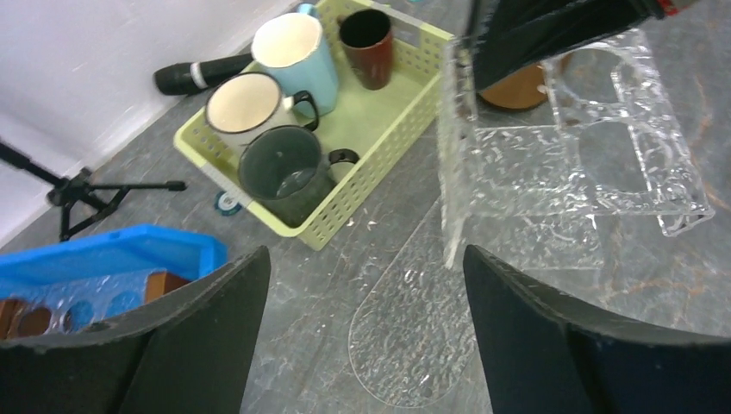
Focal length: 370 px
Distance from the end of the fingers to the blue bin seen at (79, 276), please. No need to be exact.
around 38 centimeters
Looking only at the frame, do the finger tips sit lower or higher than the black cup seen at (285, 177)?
lower
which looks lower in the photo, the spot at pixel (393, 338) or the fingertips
the spot at pixel (393, 338)
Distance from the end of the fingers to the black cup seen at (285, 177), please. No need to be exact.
around 31 centimeters
